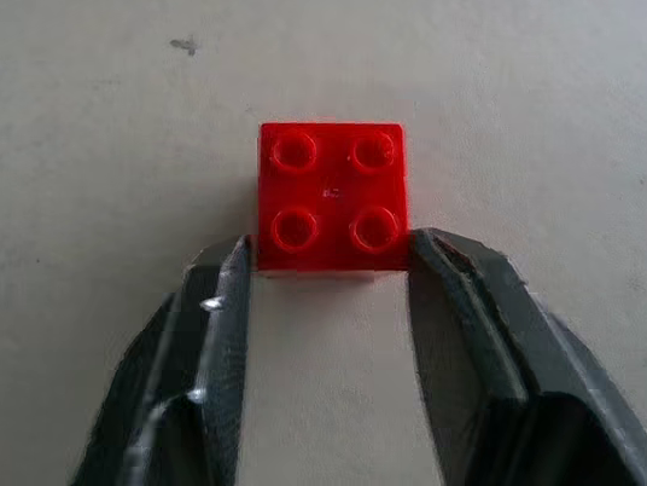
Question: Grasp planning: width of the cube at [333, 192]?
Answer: 3.0cm

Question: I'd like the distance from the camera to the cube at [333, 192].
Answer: 9.7cm

